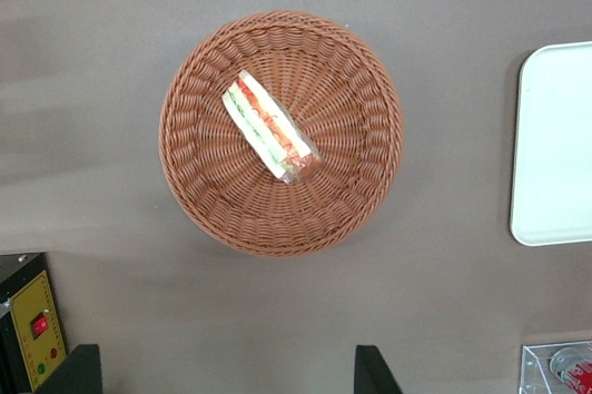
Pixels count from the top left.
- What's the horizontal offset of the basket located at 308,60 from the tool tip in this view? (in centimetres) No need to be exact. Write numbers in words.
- right: seven centimetres
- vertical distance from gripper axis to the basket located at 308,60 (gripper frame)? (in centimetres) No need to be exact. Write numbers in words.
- up: eighteen centimetres
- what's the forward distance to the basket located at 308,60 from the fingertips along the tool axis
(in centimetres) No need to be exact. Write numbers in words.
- forty-one centimetres
